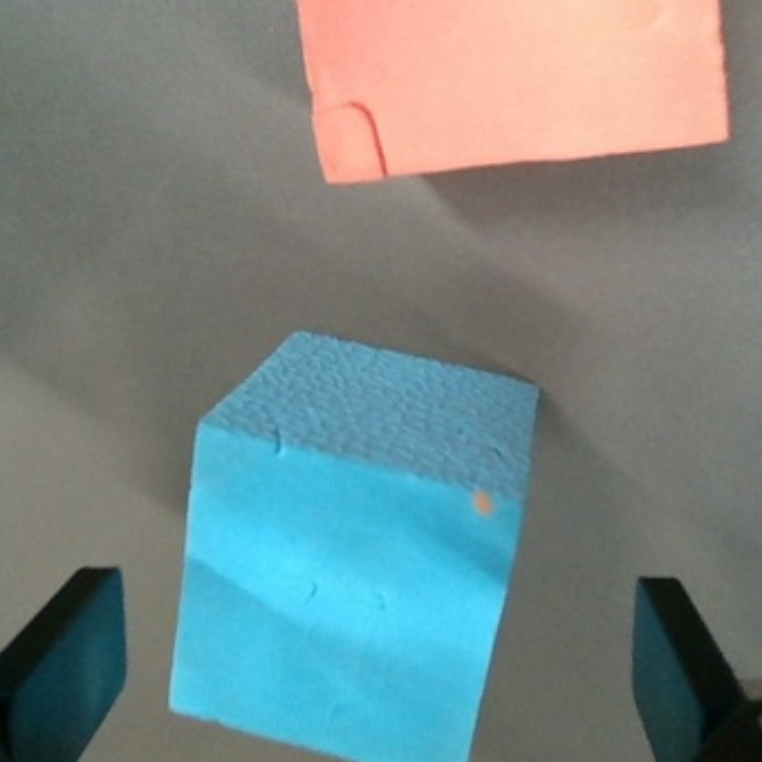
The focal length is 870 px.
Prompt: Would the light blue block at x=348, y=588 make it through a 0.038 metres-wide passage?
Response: No

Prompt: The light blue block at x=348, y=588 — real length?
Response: 8 centimetres

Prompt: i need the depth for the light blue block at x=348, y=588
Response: 15 centimetres

